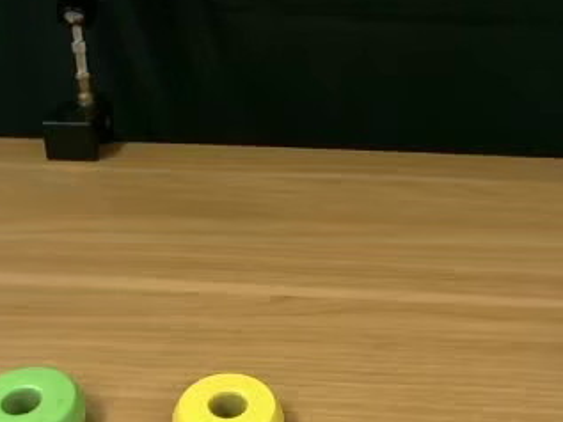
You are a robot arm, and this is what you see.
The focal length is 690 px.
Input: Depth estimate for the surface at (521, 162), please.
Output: about 23.8 inches
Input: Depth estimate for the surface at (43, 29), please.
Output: about 27.8 inches
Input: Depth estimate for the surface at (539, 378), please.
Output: about 13.9 inches
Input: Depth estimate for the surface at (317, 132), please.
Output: about 29.3 inches
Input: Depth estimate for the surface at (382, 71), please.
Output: about 27.8 inches
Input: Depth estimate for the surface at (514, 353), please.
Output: about 14.6 inches
